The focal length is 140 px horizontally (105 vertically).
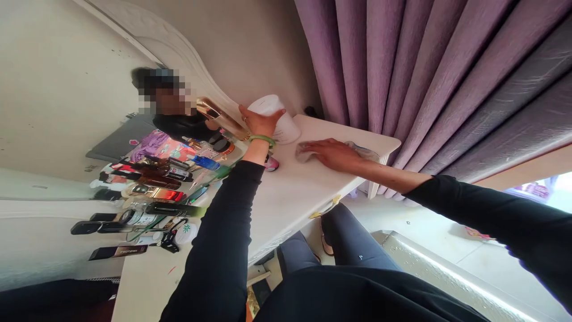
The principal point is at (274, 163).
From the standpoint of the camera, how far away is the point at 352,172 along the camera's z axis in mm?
300

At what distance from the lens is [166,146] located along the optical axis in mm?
1924

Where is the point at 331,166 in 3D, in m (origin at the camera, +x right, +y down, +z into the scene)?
(0.136, 0.011, 0.332)

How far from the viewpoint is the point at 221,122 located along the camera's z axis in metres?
0.366

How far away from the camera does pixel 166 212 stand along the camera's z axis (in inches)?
14.20

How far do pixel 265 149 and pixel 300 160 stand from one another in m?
0.133

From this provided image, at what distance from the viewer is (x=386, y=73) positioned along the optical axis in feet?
0.853

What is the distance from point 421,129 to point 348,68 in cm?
23.1

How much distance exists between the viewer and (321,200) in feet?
1.219

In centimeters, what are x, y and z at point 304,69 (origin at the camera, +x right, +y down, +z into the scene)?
(11.0, -44.5, 50.0)

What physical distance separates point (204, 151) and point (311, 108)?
47.6cm

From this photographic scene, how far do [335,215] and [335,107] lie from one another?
0.518 metres

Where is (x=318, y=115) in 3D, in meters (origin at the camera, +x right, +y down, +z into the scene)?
(0.197, -0.273, 0.612)

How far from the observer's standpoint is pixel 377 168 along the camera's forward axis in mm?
273

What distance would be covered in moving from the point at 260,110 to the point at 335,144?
225mm

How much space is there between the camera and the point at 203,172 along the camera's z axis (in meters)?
0.428

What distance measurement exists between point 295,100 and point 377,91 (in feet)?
1.031

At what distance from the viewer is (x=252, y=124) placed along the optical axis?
34.4cm
